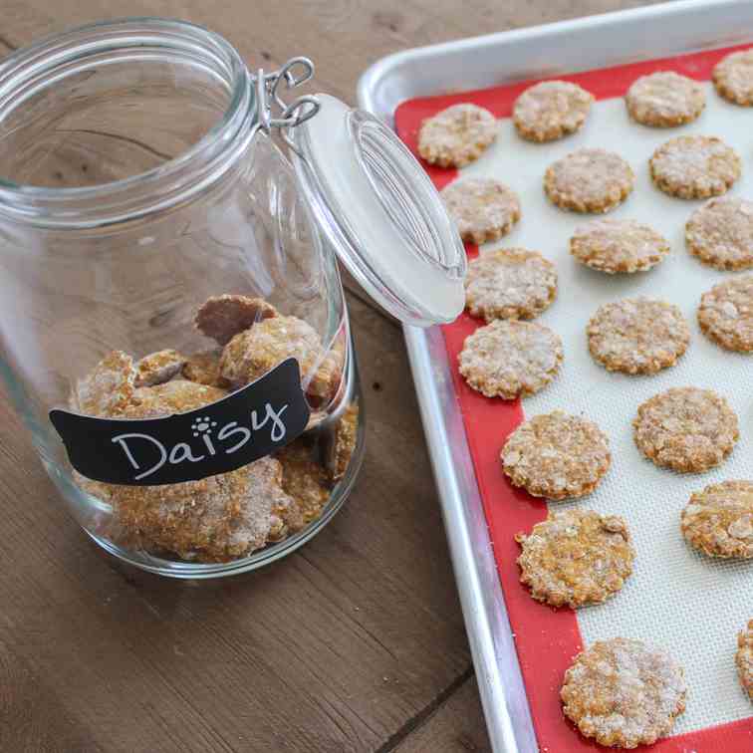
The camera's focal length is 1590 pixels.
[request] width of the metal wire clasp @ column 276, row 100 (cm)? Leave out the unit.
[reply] 3.3
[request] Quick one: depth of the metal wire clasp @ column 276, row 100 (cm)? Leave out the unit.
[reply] 65.2
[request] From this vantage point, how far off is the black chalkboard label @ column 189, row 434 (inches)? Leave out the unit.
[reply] 24.9
